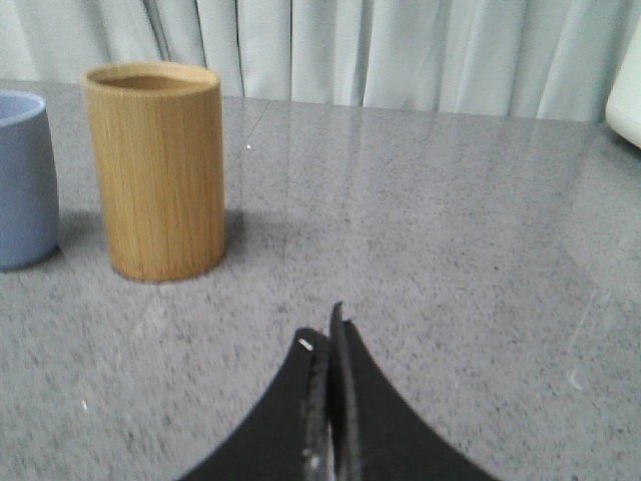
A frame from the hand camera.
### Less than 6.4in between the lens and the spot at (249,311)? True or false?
false

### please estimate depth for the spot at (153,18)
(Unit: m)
0.692m

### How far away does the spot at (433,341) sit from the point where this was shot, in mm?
298mm

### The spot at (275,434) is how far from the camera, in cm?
7.2cm

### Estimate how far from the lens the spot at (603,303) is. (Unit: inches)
13.4in

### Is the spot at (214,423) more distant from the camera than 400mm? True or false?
false

